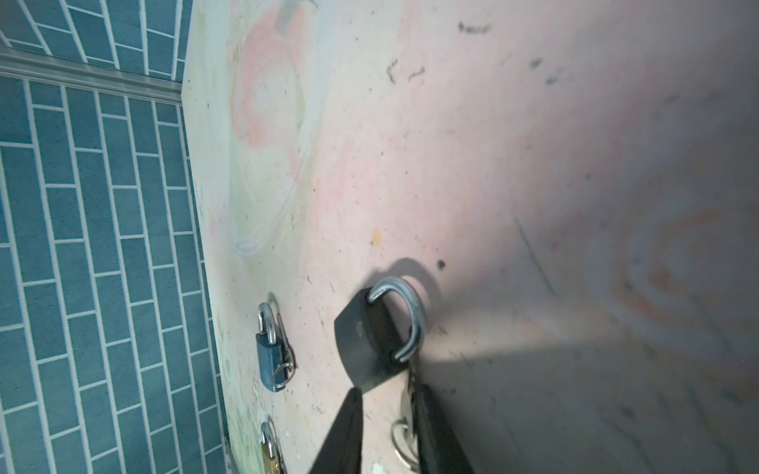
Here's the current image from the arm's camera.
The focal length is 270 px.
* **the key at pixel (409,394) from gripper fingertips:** 0.4 inches
